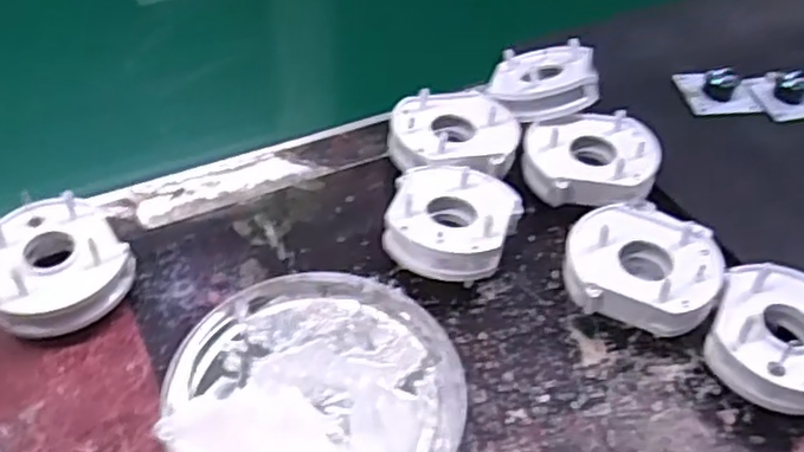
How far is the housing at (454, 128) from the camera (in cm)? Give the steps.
Endpoints: (388, 125), (521, 136)
Real size ≈ 7.7 cm
Size in pixels = √((521 − 388)² + (136 − 125)²) = 133 px
Focal length ≈ 790 px
Depth = focal length × real size ÷ size in pixels = 790 × 7.7 ÷ 133 = 45.7 cm
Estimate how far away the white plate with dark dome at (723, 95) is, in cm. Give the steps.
Endpoints: (671, 77), (763, 111)
Real size ≈ 6.4 cm
Size in pixels = √((763 − 671)² + (111 − 77)²) = 98 px
Depth = focal length × real size ÷ size in pixels = 790 × 6.4 ÷ 98 = 51.6 cm
